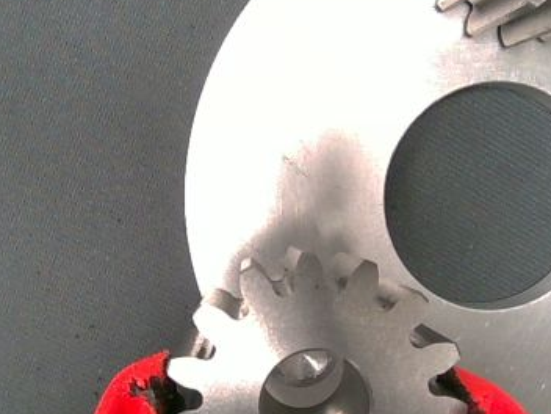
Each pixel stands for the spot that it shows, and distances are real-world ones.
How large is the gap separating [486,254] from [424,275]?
16 mm

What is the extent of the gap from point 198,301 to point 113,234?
0.025m

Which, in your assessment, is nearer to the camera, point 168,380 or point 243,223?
point 168,380

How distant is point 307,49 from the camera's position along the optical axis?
0.439 ft

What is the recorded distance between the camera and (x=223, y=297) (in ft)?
0.287

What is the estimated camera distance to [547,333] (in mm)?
144

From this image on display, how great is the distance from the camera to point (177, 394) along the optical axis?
0.284ft

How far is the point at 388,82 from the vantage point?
13.6cm

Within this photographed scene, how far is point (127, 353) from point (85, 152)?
4.8 centimetres

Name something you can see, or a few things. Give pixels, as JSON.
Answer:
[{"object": "smaller gear", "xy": [313, 392]}]

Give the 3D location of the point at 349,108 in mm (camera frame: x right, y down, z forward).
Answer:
(16, -21, 136)

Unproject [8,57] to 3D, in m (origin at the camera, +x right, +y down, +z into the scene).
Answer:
(-0.059, -0.033, 0.134)

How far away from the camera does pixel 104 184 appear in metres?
0.138

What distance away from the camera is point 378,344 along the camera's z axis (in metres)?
0.083

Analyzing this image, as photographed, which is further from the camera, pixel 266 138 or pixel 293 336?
pixel 266 138

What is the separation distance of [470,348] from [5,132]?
117mm

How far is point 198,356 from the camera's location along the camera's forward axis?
0.275 feet
